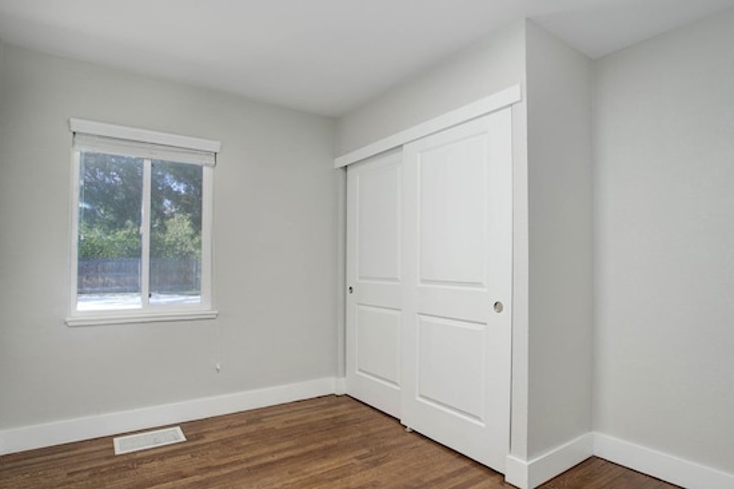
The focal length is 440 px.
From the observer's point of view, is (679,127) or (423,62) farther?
(423,62)

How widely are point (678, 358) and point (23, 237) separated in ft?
13.1

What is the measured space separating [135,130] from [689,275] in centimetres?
363

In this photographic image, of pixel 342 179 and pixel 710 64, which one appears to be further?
pixel 342 179

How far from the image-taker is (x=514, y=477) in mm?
2291

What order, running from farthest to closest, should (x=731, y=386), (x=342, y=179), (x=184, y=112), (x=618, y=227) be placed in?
(x=342, y=179), (x=184, y=112), (x=618, y=227), (x=731, y=386)

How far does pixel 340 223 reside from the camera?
4.05 meters

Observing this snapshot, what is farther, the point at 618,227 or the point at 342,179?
the point at 342,179

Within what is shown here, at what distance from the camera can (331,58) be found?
116 inches

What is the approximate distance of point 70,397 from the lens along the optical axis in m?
2.86

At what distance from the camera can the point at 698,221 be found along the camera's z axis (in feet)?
7.67

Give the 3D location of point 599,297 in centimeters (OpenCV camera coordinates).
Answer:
(148, 34, 275)

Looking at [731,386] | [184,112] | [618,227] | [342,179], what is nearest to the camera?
[731,386]

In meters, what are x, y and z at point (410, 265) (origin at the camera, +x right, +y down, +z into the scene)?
(0.32, 0.15, 3.17)

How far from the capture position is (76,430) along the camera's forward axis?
112 inches

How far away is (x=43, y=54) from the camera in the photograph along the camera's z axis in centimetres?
289

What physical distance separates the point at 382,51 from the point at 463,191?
1.04 meters

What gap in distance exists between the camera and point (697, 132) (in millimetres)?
2370

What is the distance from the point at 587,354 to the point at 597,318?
238 mm

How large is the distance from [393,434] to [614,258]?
1.86 meters

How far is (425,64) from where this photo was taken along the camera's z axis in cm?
300

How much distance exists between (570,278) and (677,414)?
36.0 inches

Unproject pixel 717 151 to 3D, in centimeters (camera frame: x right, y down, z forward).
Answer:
(184, -48, 229)
